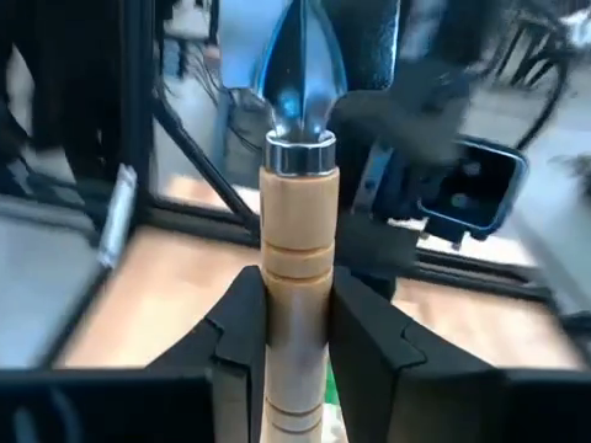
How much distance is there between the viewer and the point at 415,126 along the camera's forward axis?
8.05 inches

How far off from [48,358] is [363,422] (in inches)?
19.05

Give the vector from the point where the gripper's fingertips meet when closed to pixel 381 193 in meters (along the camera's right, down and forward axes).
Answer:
(0.044, -0.033, 0.107)

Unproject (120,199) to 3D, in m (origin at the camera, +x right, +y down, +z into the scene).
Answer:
(-0.271, -0.033, 0.592)

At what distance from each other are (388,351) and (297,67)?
2.21 inches

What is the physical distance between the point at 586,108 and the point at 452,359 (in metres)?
5.088

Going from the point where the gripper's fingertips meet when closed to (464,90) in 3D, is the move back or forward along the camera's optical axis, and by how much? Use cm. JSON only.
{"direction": "forward", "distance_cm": 9.5}

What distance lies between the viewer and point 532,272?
2.556 ft

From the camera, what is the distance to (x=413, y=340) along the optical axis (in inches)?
2.73

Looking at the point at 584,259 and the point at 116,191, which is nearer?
the point at 116,191

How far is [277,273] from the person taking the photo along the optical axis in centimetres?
9.2

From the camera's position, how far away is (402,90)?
200 millimetres

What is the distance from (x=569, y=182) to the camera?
3.810 meters

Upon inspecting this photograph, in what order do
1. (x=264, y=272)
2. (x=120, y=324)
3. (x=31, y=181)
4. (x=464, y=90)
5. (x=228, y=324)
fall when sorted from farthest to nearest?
(x=31, y=181)
(x=120, y=324)
(x=464, y=90)
(x=264, y=272)
(x=228, y=324)

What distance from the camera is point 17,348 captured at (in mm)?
1266

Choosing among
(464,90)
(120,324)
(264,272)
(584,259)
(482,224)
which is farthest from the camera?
(584,259)

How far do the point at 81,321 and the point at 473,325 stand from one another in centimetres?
57.5

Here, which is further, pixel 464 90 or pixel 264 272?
pixel 464 90

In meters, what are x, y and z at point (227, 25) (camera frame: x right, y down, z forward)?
(-0.014, -0.040, 0.081)

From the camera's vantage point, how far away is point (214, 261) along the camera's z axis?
25.07 inches

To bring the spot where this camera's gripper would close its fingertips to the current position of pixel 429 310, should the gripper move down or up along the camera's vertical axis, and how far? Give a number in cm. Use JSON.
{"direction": "down", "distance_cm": 12.4}

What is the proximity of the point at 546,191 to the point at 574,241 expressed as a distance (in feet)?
2.459

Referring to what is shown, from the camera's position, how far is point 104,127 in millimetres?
600

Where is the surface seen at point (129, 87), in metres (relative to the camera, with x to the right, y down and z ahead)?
(-0.228, -0.184, 0.529)

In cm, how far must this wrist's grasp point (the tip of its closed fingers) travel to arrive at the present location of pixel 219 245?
57.7

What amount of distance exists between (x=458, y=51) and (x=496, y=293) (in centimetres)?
63.2

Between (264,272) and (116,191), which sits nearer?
(264,272)
